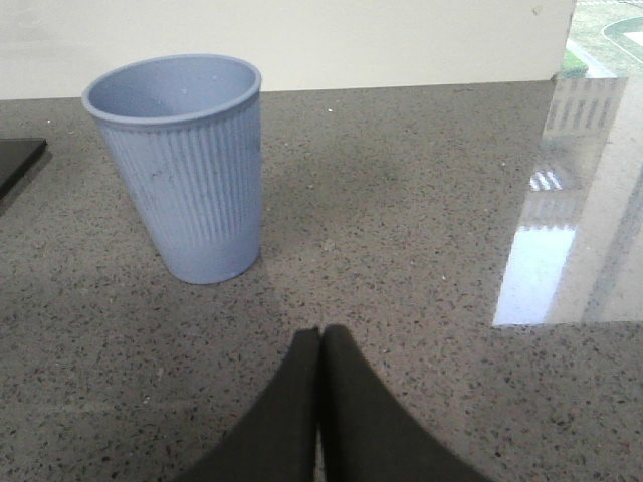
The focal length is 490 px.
[request] quick check: the point at (476, 231) or the pale blue ribbed cup at (187, 165) closer to cam?
1. the point at (476, 231)
2. the pale blue ribbed cup at (187, 165)
[reply] 2.
[request] quick check: the point at (216, 239) or the point at (225, 129) closer to cam?
1. the point at (216, 239)
2. the point at (225, 129)
[reply] 2.
[request] quick check: the point at (552, 152) or the point at (103, 124) closer to cam?
1. the point at (552, 152)
2. the point at (103, 124)
[reply] 2.
[request] If I drew a straight line from the pale blue ribbed cup at (187, 165) to the point at (476, 231), how long would it be?
1. 26.8 centimeters
2. 39.3 centimeters
3. 18.3 centimeters
[reply] 3.
[request] Distance of the point at (194, 317) from the lens?
1. 46.5 centimeters
2. 83.6 centimeters
3. 25.8 centimeters
4. 150.4 centimeters
[reply] 3.
[request] need distance the point at (552, 152) to the point at (389, 371)
1. 24.8 centimeters
2. 88.6 centimeters
3. 46.8 centimeters
[reply] 1.
[request] please estimate depth for the point at (389, 371)
1. 102.5 centimeters
2. 22.9 centimeters
3. 37.8 centimeters
4. 62.2 centimeters
[reply] 2.
[request] Kindly provide the distance between the point at (225, 129) and the point at (103, 124).
1. 14.3 centimeters
2. 8.5 centimeters
3. 5.1 centimeters
[reply] 3.
